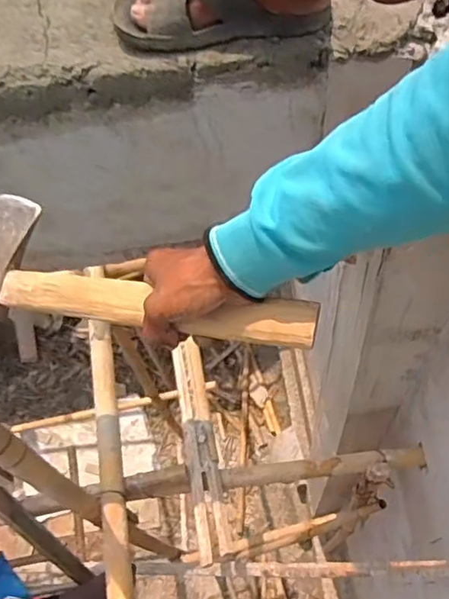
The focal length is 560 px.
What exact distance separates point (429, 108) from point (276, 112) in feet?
1.647

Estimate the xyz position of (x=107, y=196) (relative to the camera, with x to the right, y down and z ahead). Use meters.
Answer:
(-0.172, -0.148, 0.947)

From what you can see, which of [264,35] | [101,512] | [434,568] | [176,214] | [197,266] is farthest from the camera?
[101,512]

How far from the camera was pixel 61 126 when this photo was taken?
2.723ft

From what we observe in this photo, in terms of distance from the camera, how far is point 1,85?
786 mm

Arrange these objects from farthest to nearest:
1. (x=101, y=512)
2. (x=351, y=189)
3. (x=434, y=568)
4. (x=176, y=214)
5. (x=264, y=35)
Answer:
(x=101, y=512)
(x=434, y=568)
(x=176, y=214)
(x=264, y=35)
(x=351, y=189)

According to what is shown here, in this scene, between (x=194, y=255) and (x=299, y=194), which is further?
(x=194, y=255)

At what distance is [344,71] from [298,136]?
0.385 ft

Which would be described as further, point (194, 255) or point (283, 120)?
point (283, 120)

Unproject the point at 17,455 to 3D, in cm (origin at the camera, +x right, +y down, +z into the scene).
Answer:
(-37.8, 29.8, 107.6)

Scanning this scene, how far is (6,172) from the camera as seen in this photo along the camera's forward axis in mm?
898

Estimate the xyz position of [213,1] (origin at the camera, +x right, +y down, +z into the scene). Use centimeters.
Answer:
(-0.4, -33.6, 73.6)

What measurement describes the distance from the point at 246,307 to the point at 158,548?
2.288m

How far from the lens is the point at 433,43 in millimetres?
751

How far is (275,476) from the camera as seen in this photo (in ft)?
5.473

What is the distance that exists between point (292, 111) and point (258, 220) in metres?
0.452

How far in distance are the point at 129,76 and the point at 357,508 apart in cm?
181.1

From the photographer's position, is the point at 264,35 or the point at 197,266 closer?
the point at 197,266

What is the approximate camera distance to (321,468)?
1.668 m

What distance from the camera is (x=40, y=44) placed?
797 millimetres

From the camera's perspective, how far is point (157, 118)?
832 mm

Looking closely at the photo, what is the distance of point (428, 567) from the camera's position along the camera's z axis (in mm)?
1282

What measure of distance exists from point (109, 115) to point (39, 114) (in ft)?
0.280
